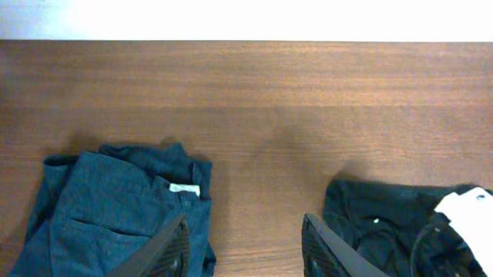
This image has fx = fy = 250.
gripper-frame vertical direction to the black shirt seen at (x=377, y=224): down
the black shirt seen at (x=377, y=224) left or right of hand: right
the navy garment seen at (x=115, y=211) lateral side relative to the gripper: left
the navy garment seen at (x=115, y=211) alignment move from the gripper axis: left by 19 centimeters / down by 18 centimeters
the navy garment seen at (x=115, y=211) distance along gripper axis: 20 centimeters
